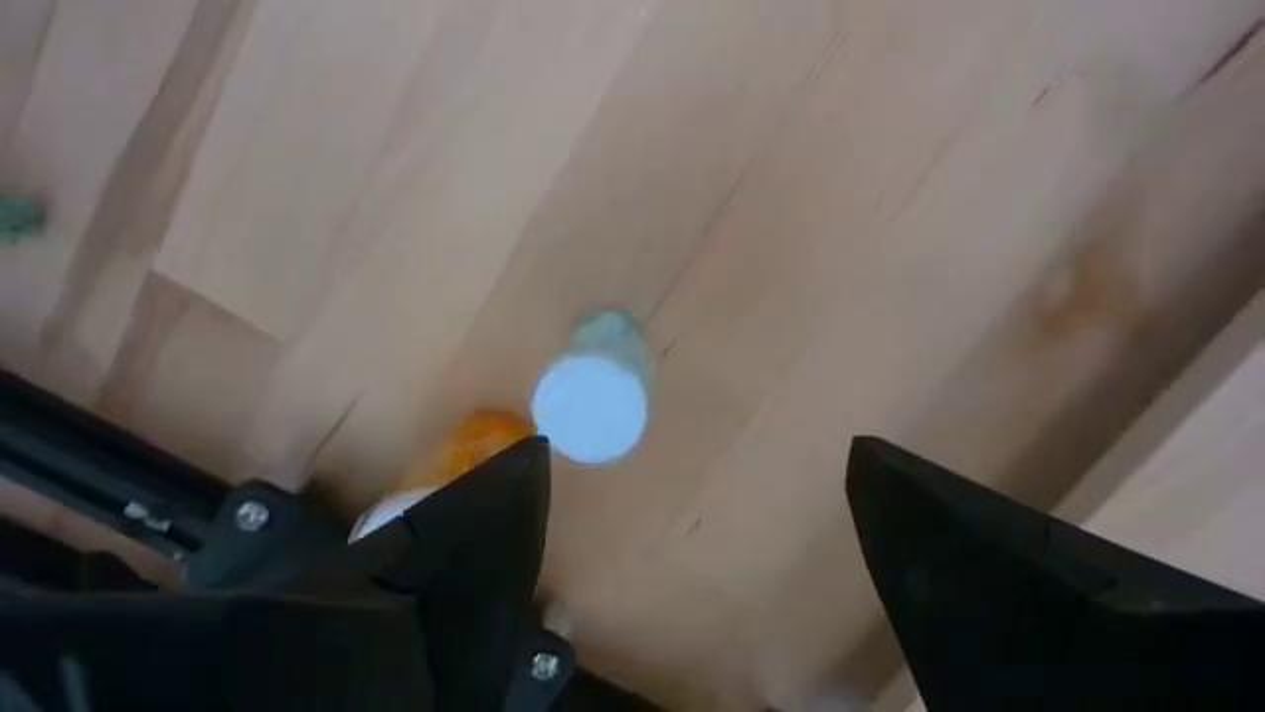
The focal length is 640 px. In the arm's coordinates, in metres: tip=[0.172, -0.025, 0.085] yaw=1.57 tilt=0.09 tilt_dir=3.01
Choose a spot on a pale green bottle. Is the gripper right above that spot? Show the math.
Pale green bottle: at (591, 396)
Spot straight below the gripper: (667, 341)
Offset right in the picture ≈ -0.020 m
Offset up in the picture ≈ 0.000 m
Picture right, in the arm's axes = (cos(yaw), sin(yaw)) = (cos(1.57), sin(1.57)) = (0.001, 1.000)
Picture up, in the arm's axes = (-sin(yaw), cos(yaw)) = (-1.000, 0.001)
Move = offset right · picture right + offset up · picture up = -0.020 · (0.001, 1.000) + 0.000 · (-1.000, 0.001) = (0.000, -0.020) m
Target = tip + move = (0.172, -0.025) + (0.000, -0.020) = (0.172, -0.045) m
Distance to move = √(0.000² + (-0.020)²) = 0.02000 m
Lined up (within 0.02 m)? 0.02000 ≥ 0.02, so no
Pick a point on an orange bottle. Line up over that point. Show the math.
Orange bottle: at (475, 440)
Spot straight below the gripper: (667, 341)
Offset right in the picture ≈ -0.061 m
Offset up in the picture ≈ -0.029 m
Picture right, in the arm's axes = (cos(yaw), sin(yaw)) = (cos(1.57), sin(1.57)) = (0.001, 1.000)
Picture up, in the arm's axes = (-sin(yaw), cos(yaw)) = (-1.000, 0.001)
Move = offset right · picture right + offset up · picture up = -0.061 · (0.001, 1.000) + (-0.029) · (-1.000, 0.001) = (0.029, -0.061) m
Target = tip + move = (0.172, -0.025) + (0.029, -0.061) = (0.201, -0.086) m
Distance to move = √(0.029² + (-0.061)²) = 0.068 m
Already lined up (within 0.02 m)? 0.068 ≥ 0.02, so no
